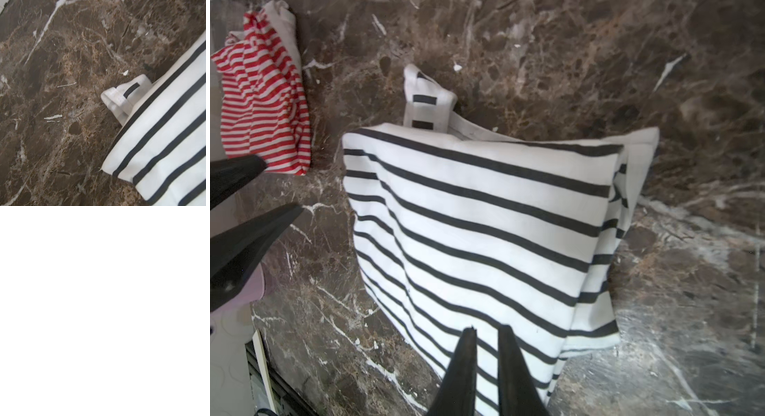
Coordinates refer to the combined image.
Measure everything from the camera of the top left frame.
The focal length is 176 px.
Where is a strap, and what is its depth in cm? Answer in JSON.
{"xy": [127, 94], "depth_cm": 17.7}
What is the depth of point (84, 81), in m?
0.218
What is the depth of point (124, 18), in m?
0.219
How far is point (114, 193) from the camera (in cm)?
18.3
